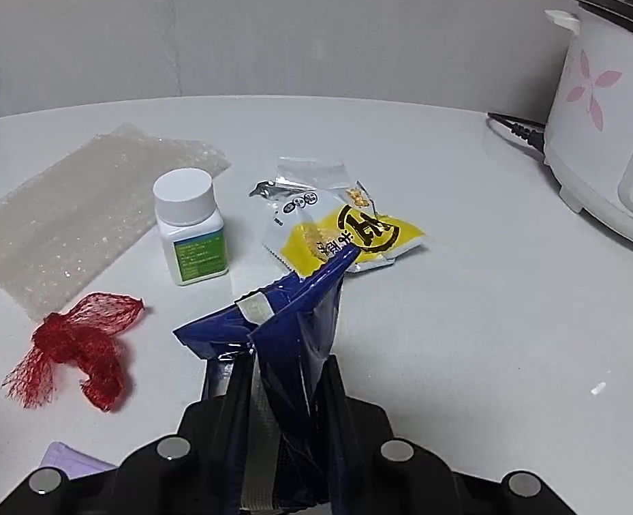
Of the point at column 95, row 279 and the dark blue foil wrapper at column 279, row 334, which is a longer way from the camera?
the point at column 95, row 279
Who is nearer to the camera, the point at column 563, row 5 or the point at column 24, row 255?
the point at column 24, row 255
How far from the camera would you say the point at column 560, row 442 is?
0.202 m
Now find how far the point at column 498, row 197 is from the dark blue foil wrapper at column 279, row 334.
0.335 m
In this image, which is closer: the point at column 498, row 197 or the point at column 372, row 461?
the point at column 372, row 461
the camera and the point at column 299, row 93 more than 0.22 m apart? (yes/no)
yes
